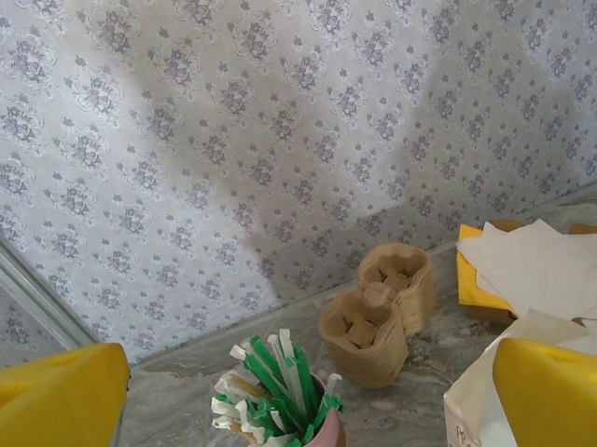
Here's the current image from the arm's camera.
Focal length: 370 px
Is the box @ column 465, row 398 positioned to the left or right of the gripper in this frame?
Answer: The box @ column 465, row 398? right.
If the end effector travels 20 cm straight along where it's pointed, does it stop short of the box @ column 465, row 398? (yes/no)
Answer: no
